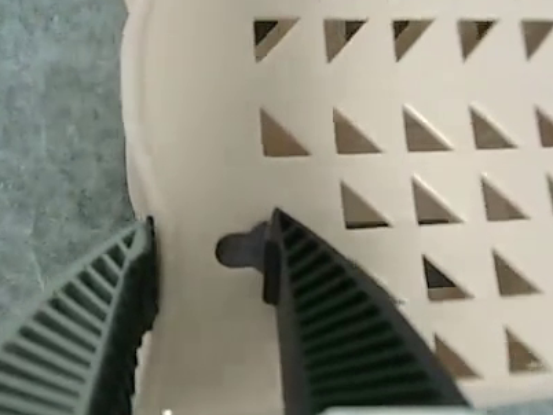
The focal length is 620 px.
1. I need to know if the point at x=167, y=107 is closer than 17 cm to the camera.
yep
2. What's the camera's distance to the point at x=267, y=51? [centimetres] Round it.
Depth: 14 cm.
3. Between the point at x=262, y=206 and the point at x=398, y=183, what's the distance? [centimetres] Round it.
Roughly 3 cm in a straight line.
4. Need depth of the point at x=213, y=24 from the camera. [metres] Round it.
0.14 m from the camera.
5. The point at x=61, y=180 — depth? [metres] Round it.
I'd estimate 0.15 m.
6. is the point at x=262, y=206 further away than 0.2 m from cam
nope
